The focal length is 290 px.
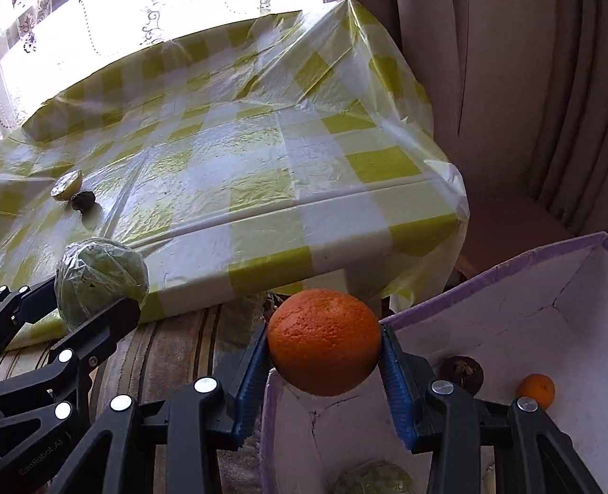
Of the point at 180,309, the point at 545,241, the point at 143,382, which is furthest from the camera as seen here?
the point at 545,241

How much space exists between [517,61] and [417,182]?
1.795 ft

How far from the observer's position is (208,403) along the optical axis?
7.1 centimetres

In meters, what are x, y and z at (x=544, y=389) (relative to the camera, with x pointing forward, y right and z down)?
(0.156, 0.195, 0.116)

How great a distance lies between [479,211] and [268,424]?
0.603m

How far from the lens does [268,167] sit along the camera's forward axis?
0.913ft

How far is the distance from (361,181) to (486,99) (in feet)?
1.634

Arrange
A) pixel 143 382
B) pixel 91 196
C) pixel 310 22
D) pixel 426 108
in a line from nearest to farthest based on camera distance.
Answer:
pixel 143 382 < pixel 91 196 < pixel 426 108 < pixel 310 22

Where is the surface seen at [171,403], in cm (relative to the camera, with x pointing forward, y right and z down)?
(6.8, -3.8, 4.3)

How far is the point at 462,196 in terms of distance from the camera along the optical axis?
0.212 meters

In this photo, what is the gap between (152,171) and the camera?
32.9 cm

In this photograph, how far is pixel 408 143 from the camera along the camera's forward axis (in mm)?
275

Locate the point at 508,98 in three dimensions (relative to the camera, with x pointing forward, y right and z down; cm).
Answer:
(48.1, 45.5, -34.8)

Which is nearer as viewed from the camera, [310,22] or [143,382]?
[143,382]

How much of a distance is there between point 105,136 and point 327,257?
619 mm

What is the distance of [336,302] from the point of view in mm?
106

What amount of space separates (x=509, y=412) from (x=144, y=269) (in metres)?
0.170

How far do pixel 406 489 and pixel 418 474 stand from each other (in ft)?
0.105

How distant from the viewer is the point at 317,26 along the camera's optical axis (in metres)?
0.342

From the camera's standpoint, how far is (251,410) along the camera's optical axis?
7.8 cm

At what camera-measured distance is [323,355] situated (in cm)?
9.3

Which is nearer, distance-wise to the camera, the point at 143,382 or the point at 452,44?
the point at 143,382
